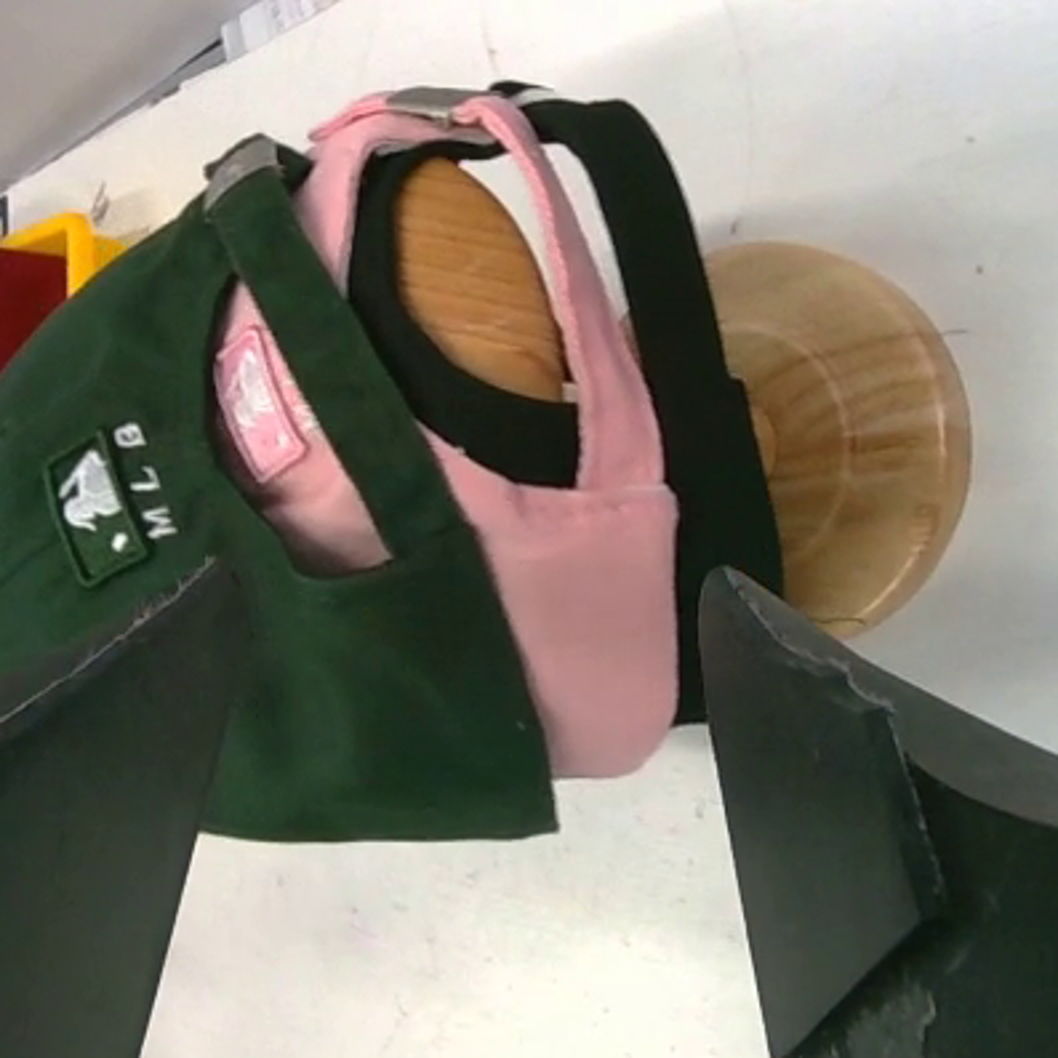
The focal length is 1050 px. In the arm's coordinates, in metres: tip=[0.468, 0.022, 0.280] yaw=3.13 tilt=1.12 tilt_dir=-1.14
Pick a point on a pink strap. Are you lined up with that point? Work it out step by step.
Pink strap: pixel (614, 411)
Going straight down, the gripper lands at: (1016, 565)
Error right in the picture ~ -0.019 m
Error up in the picture ~ 0.034 m
Picture right, in the arm's axes = (cos(yaw), sin(yaw)) = (cos(3.13), sin(3.13)) = (-1.000, 0.012)
Picture up, in the arm's axes = (-sin(yaw), cos(yaw)) = (-0.012, -1.000)
Move = error right * picture right + error up * picture up = -0.019 * (-1.000, 0.012) + 0.034 * (-0.012, -1.000) = (0.019, -0.034) m
Goal = tip + move = (0.468, 0.022) + (0.019, -0.034) = (0.487, -0.012) m
Length of the move = sqrt(0.019**2 + (-0.034)**2) = 0.039 m
Lined up (within 0.02 m)? 0.039 >= 0.02, so no
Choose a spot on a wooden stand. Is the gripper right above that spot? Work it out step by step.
Wooden stand: pixel (851, 379)
Going straight down, the gripper lands at: (1016, 565)
Error right in the picture ~ -0.047 m
Error up in the picture ~ 0.064 m
Picture right, in the arm's axes = (cos(yaw), sin(yaw)) = (cos(3.13), sin(3.13)) = (-1.000, 0.012)
Picture up, in the arm's axes = (-sin(yaw), cos(yaw)) = (-0.012, -1.000)
Move = error right * picture right + error up * picture up = -0.047 * (-1.000, 0.012) + 0.064 * (-0.012, -1.000) = (0.046, -0.065) m
Goal = tip + move = (0.468, 0.022) + (0.046, -0.065) = (0.514, -0.043) m
Length of the move = sqrt(0.046**2 + (-0.065)**2) = 0.080 m
Lined up (within 0.02 m)? 0.080 >= 0.02, so no
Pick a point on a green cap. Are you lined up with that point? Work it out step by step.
Green cap: pixel (385, 712)
Going straight down, the gripper lands at: (1016, 565)
Error right in the picture ~ -0.052 m
Error up in the picture ~ -0.027 m
Picture right, in the arm's axes = (cos(yaw), sin(yaw)) = (cos(3.13), sin(3.13)) = (-1.000, 0.012)
Picture up, in the arm's axes = (-sin(yaw), cos(yaw)) = (-0.012, -1.000)
Move = error right * picture right + error up * picture up = -0.052 * (-1.000, 0.012) + (-0.027) * (-0.012, -1.000) = (0.052, 0.026) m
Goal = tip + move = (0.468, 0.022) + (0.052, 0.026) = (0.520, 0.048) m
Length of the move = sqrt(0.052**2 + 0.026**2) = 0.058 m
Lined up (within 0.02 m)? 0.058 >= 0.02, so no
